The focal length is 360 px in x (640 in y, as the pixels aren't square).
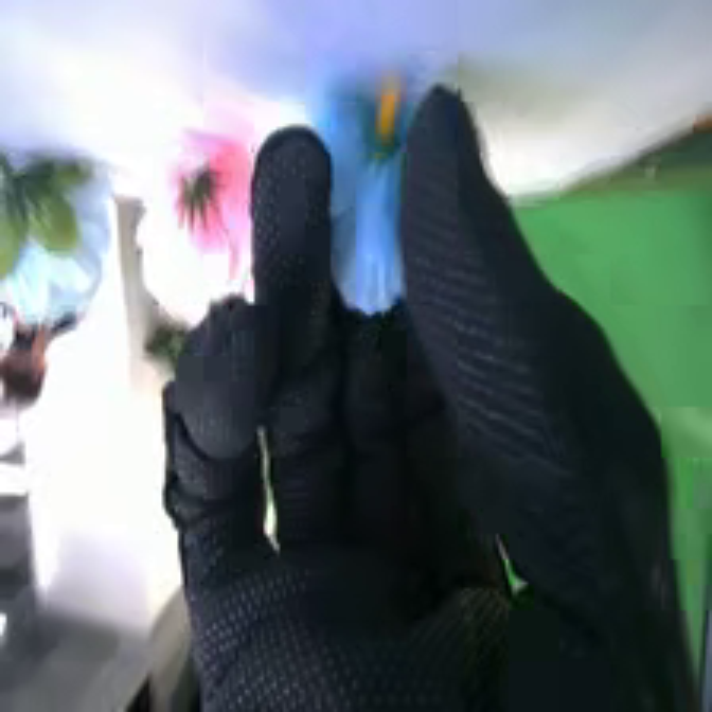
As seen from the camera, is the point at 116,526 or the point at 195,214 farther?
the point at 116,526

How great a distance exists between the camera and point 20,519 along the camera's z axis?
3366 mm

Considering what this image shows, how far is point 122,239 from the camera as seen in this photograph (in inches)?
103.75

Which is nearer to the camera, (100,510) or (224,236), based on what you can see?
(224,236)

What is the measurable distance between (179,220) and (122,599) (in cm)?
366.8

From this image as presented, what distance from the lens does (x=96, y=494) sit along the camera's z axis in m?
2.964

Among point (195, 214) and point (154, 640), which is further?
point (154, 640)

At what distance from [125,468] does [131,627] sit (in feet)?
2.611

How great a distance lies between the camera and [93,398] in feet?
9.344

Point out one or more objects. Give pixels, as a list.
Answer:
- blue flower [376,192]

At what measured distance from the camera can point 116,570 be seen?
2995 millimetres

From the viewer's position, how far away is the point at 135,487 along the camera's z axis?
9.420 feet

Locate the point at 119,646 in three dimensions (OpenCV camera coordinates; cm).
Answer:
(-198.5, 136.5, 294.1)

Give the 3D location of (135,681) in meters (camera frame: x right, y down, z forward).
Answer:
(-1.718, 1.416, 2.726)

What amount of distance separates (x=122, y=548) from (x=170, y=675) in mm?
727

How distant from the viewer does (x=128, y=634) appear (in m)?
3.024

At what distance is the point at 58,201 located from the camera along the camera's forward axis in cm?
14.1

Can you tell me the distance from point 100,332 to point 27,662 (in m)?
1.704
